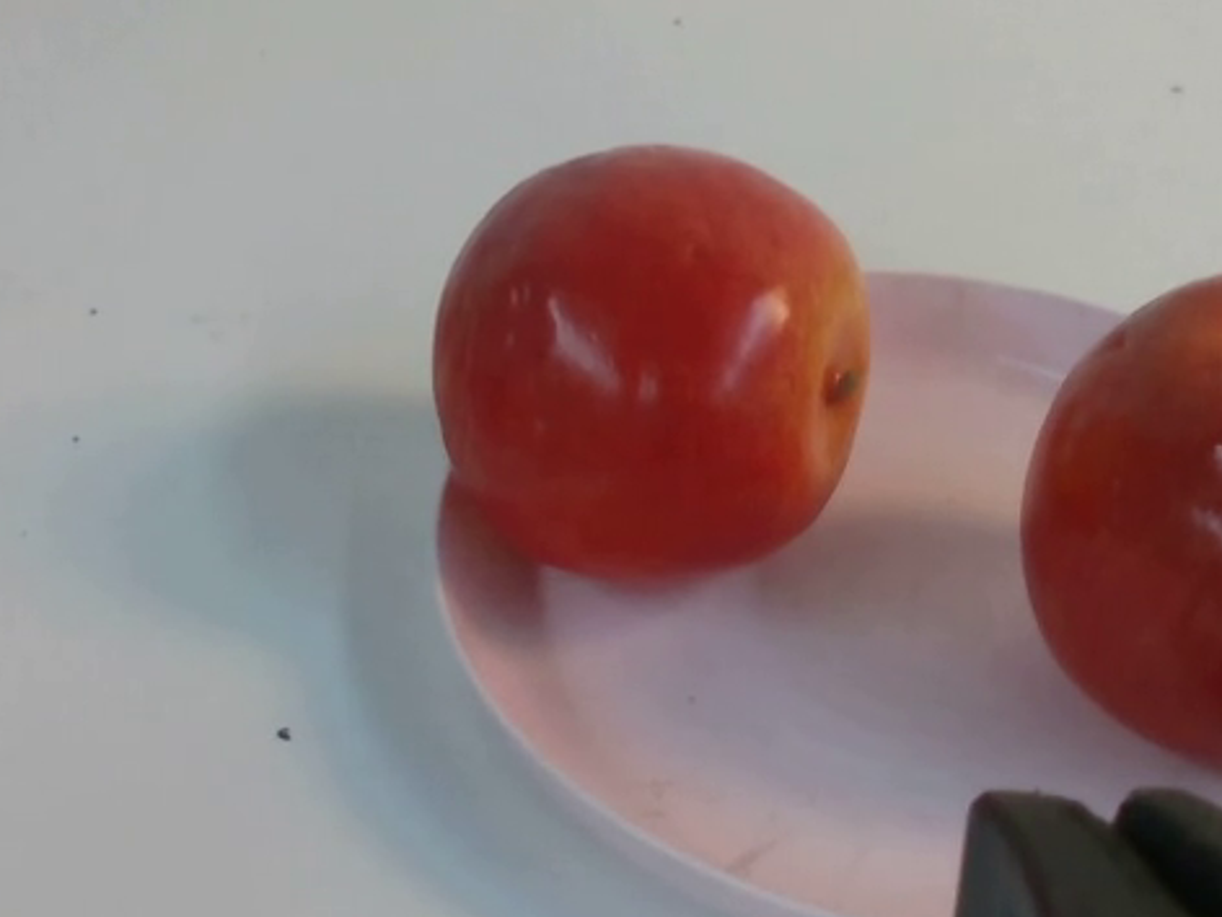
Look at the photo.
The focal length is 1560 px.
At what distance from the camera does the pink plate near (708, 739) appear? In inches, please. 10.8 in
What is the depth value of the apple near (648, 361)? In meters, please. 0.250 m
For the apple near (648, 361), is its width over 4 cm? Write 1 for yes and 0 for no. 1
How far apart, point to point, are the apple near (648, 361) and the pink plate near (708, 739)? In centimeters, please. 6.9 cm
